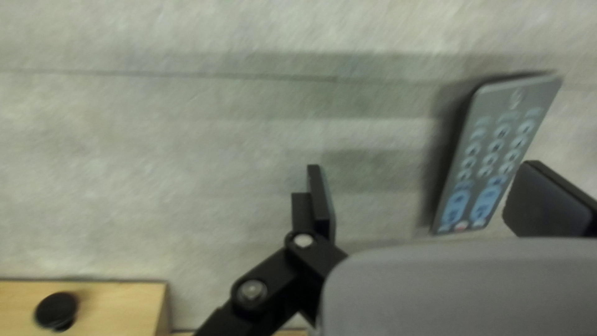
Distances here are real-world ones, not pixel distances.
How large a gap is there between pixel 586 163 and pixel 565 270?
0.268 m

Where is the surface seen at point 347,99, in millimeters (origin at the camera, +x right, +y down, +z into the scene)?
(33, -45, 214)

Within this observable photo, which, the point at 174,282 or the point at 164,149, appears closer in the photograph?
the point at 164,149

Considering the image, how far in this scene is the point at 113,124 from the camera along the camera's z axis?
0.699ft

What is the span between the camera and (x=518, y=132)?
215 mm

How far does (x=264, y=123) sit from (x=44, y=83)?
0.418 feet

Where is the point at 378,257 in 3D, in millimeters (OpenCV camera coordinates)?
(19, 21, 79)

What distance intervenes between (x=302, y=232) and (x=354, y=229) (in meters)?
0.214

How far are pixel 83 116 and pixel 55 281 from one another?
0.741ft

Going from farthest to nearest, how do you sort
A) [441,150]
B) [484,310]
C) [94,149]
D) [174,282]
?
[174,282] → [441,150] → [94,149] → [484,310]

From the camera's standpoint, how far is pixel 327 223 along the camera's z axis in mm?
110

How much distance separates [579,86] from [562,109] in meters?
0.018

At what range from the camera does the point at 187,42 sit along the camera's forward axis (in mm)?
181

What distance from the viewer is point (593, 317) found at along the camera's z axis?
0.211ft

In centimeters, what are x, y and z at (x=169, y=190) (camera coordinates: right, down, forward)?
(-9.8, 1.6, 26.0)

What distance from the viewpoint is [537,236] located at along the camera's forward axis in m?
0.134

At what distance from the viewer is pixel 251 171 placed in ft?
0.827

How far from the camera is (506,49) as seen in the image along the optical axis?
19.9cm

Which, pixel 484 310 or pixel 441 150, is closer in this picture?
pixel 484 310

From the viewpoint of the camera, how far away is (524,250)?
80mm

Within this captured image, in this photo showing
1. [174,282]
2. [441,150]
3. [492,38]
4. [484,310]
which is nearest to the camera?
[484,310]

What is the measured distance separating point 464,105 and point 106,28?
0.716ft

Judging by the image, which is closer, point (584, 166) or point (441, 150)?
point (441, 150)
